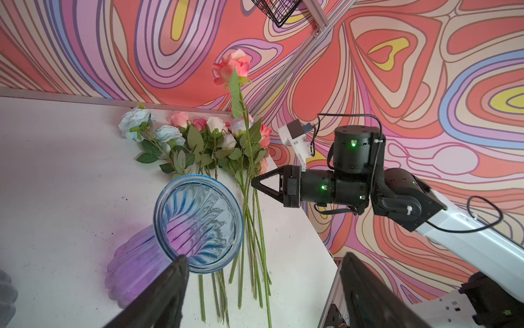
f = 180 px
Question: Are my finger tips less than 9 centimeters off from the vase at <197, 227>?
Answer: no

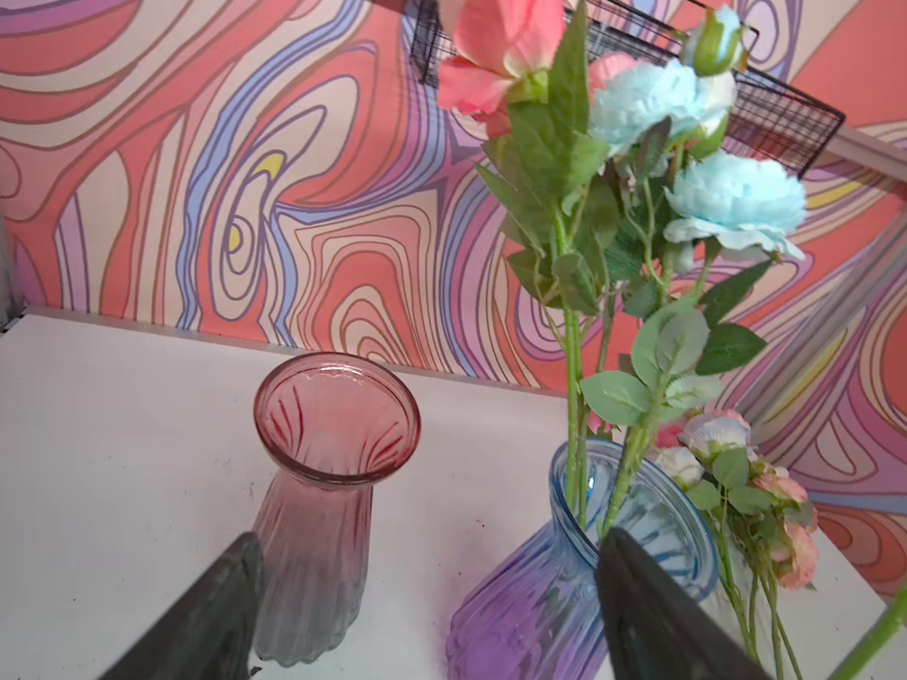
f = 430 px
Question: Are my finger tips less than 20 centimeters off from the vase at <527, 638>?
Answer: no

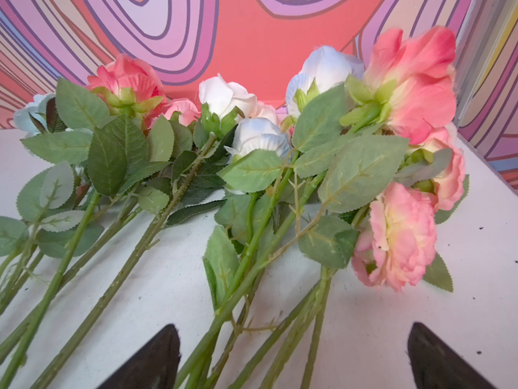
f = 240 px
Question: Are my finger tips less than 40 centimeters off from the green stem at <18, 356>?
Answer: yes

